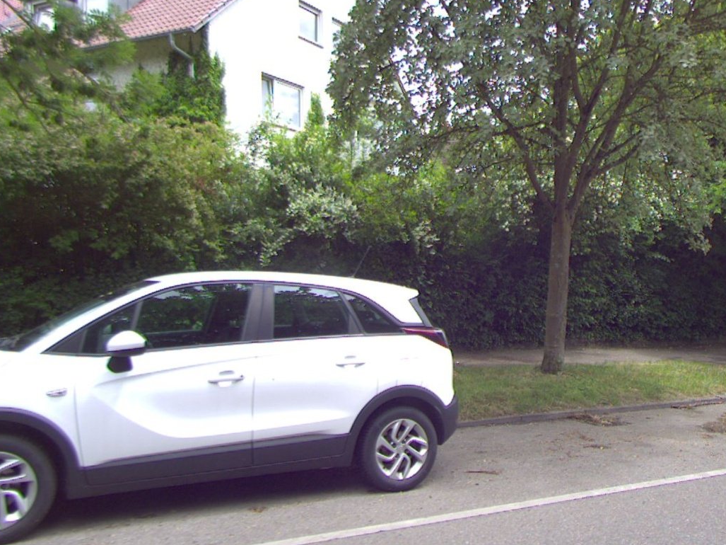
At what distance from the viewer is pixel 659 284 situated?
15.8 meters

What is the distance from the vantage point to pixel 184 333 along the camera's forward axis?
15.4ft

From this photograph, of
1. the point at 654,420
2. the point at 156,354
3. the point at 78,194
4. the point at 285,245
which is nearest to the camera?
the point at 156,354

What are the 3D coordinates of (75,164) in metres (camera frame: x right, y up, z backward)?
(-3.79, 1.38, -9.91)

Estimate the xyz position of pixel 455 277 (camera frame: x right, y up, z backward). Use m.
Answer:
(1.81, -0.10, -13.32)

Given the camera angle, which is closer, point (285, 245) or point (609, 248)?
point (285, 245)

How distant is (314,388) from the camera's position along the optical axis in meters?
4.94

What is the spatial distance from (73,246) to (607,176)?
366 inches

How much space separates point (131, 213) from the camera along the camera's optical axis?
35.7 ft

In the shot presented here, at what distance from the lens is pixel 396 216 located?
1244 cm

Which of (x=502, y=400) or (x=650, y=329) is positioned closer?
(x=502, y=400)

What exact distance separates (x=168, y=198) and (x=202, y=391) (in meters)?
6.92

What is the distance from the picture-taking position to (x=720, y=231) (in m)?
16.9

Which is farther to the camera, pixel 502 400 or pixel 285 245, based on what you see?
pixel 285 245

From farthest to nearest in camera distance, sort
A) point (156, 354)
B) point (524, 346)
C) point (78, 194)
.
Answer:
point (524, 346), point (78, 194), point (156, 354)

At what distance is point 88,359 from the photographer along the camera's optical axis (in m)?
4.47

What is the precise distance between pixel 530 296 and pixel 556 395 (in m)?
5.52

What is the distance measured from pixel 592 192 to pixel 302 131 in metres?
5.44

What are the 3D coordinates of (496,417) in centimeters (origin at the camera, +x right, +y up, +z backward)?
(154, -160, -784)

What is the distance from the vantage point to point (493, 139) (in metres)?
11.6

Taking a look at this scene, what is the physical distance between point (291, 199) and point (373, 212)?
1798mm

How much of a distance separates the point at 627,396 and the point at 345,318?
17.6 feet

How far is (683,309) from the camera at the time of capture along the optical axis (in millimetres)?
16329
